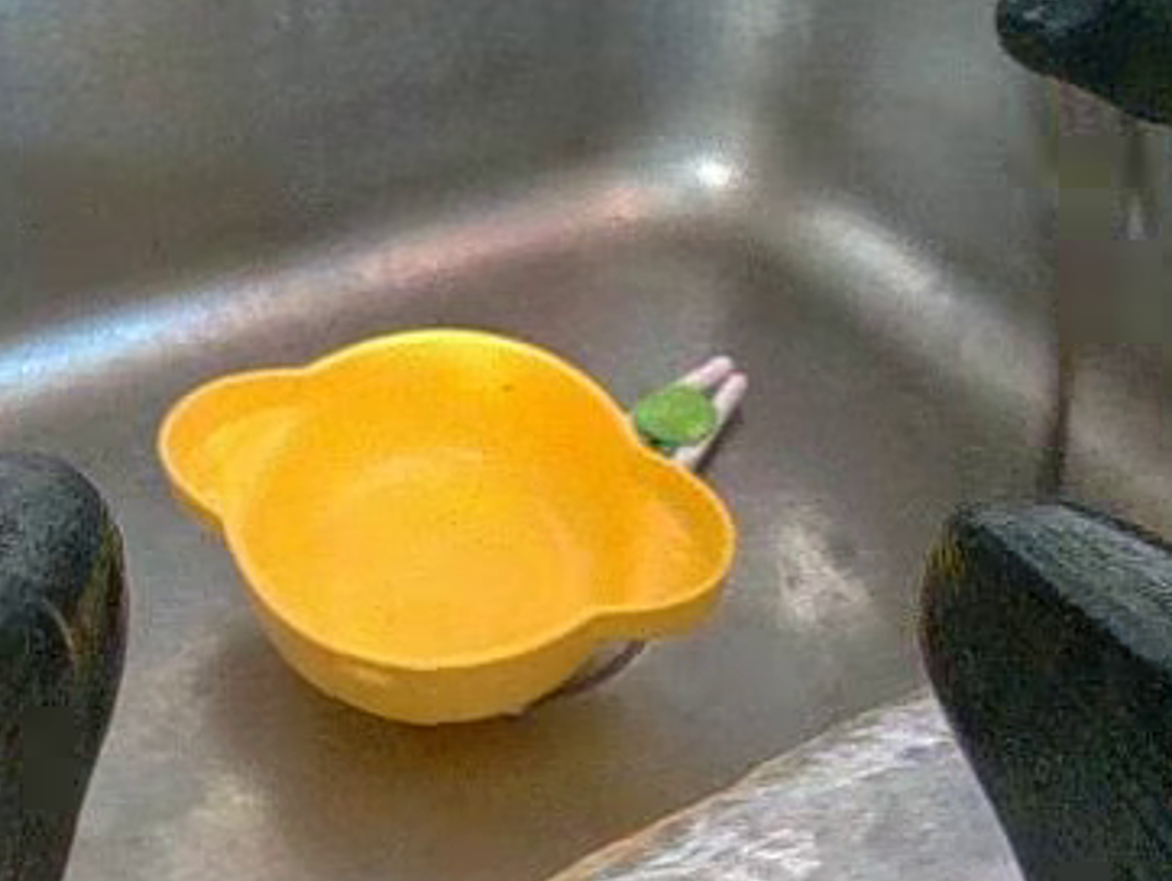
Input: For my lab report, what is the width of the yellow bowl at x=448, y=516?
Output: 11.0 cm
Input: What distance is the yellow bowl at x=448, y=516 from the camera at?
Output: 34.2 cm
